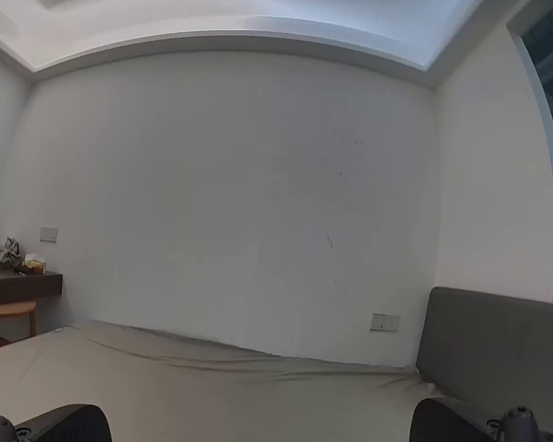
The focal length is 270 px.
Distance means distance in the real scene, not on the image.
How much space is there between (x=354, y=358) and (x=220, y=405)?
2.918 ft

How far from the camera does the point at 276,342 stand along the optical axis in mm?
1323

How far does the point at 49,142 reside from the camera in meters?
1.496

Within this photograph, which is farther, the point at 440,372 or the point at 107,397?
the point at 440,372

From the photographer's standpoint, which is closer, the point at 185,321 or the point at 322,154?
the point at 185,321

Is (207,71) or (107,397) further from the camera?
(207,71)

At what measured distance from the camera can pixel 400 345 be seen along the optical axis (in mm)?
1334

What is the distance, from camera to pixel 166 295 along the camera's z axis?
1.348 meters

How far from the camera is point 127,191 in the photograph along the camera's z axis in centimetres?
143.8

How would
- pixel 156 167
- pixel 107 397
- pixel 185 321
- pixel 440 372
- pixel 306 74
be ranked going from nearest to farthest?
pixel 107 397 < pixel 440 372 < pixel 185 321 < pixel 156 167 < pixel 306 74

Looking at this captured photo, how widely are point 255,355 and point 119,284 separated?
886mm

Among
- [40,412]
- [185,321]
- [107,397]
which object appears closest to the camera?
[40,412]

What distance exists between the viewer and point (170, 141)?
149.2 centimetres

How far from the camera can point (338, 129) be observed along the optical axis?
5.022ft

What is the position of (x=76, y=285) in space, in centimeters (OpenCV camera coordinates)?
(-125.7, 34.7, 133.9)

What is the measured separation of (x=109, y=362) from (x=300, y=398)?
78.1cm

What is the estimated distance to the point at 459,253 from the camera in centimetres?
122.4

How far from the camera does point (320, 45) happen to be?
1.495 m

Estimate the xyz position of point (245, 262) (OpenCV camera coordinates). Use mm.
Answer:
(-162, 218, 1389)

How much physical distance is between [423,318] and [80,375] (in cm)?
171.4

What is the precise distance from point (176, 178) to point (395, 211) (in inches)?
49.09

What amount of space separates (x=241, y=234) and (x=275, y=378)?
74.3 centimetres

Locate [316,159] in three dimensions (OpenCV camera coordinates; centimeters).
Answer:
(22.6, -35.2, 149.5)
